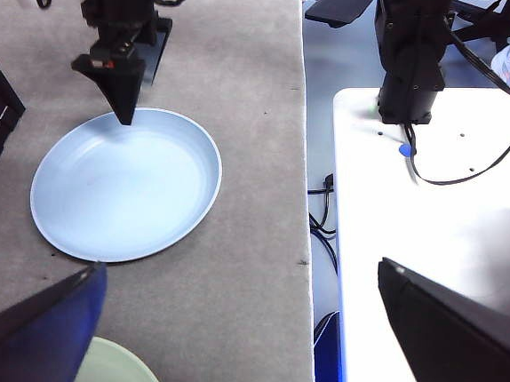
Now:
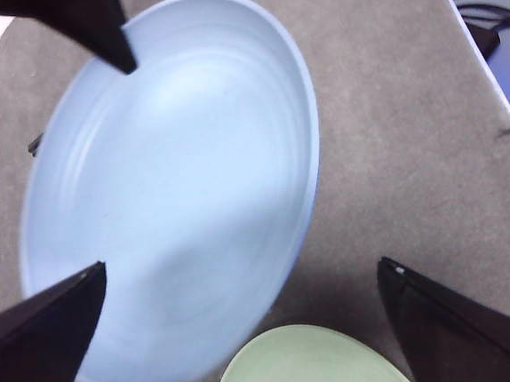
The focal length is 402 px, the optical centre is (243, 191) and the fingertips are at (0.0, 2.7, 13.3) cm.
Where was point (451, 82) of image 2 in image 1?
[287, 219]
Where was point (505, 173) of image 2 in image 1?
[293, 287]
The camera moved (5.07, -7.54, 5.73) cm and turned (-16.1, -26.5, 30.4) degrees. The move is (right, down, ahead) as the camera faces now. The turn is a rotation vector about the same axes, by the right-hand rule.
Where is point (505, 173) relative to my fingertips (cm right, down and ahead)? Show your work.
Same point in image 1: (293, 287)
Lens distortion: small
Corrected for the turn = (293, 287) rotated by (16.1, 26.5, -30.4) degrees = (520, 82)
Parallax in y = 82 - 173 = -91 px
Pixels from centre = 82 - 191 = -109 px
Depth = (focal length × move down - pixels from centre × move ahead) / parallax = (402 × (-7.54) - (-109) × 5.73) / (-91) = (-3031.08 - (-624.57)) / (-91) = -2406.51 / (-91) = 26.4 cm
Right of the camera ≈ 17.0 cm
Down from the camera ≈ -1.2 cm
Offset = (right, down, depth) - fingertips = (17.0, -1.2, 26.4) - (0.0, 2.7, 13.3) = (17.0, -3.9, 13.1) cm
Between the fingers? no
